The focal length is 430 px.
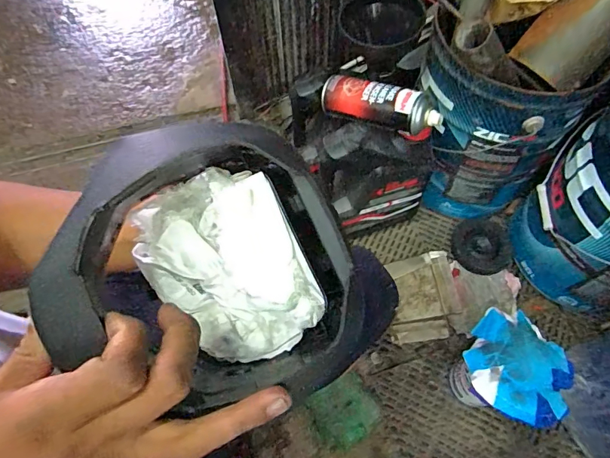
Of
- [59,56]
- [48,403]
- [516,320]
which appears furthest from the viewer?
[59,56]

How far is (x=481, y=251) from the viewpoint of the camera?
866 mm

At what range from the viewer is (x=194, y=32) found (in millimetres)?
1253

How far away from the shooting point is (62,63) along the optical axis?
3.946 ft

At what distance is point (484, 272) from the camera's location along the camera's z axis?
85.2 cm

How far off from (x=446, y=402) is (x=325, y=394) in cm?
21.8

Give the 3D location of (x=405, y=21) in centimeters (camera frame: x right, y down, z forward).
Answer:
(17.0, -35.1, 71.7)

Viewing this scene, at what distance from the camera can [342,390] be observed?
75.4cm

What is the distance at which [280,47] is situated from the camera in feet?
3.041

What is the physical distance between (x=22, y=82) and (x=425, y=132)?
1087mm

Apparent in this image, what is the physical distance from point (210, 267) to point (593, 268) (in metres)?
0.664

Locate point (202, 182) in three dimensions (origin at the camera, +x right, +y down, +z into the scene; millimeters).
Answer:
(-66, -30, 283)

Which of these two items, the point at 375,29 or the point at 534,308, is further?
the point at 534,308

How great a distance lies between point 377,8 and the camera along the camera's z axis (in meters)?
0.703

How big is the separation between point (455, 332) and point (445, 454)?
21.0 cm

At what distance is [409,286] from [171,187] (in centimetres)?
65.8

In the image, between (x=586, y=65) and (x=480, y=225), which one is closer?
(x=586, y=65)

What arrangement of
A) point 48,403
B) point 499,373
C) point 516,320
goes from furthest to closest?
point 516,320
point 499,373
point 48,403

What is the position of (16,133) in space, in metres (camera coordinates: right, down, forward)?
(-0.716, -0.237, 1.117)

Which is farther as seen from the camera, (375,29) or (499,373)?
(375,29)

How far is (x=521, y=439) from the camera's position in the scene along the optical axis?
0.731 meters

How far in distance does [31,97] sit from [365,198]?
0.956 m

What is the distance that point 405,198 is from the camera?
80.2 cm
